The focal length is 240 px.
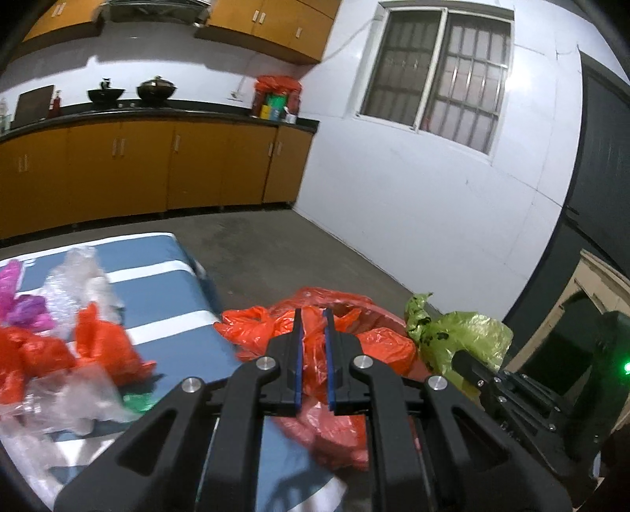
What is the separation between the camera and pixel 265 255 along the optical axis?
145.3cm

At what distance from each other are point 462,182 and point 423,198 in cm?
28.1

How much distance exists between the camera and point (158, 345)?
8.98 inches

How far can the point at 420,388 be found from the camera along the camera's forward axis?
7.0 cm

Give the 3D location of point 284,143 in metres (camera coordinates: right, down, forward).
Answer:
(-0.248, -0.931, 1.798)

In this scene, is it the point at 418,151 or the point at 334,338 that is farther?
the point at 418,151

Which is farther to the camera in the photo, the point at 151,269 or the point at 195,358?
the point at 151,269

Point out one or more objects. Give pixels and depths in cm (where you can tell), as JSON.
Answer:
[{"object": "crumpled orange plastic bag", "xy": [315, 347]}, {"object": "blue striped table", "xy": [157, 275], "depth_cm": 32.8}, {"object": "green bag", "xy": [460, 335], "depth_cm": 17.4}]

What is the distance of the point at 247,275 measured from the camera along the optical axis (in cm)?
123.4

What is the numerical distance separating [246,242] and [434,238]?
118.7 centimetres

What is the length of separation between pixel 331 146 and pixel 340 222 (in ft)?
2.08

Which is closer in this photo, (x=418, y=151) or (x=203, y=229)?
(x=418, y=151)

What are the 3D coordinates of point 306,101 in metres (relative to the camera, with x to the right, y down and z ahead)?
(-0.077, -1.476, 1.933)

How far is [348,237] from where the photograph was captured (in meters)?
1.85

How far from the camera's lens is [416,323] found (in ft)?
0.77

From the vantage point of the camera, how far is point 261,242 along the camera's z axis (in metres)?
1.58

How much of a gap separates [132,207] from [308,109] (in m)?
1.69

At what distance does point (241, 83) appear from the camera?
172.2cm
